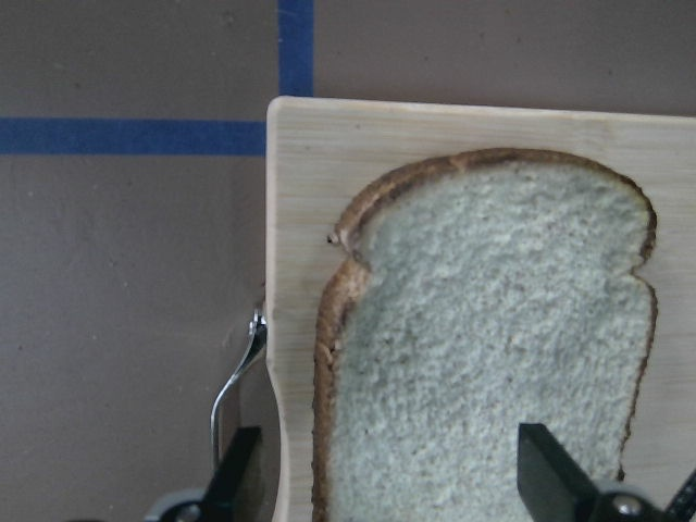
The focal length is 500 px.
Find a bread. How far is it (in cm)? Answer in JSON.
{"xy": [486, 307], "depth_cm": 14.8}
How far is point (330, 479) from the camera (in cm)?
15.6
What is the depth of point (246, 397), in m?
0.170
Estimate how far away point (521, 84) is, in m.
0.156
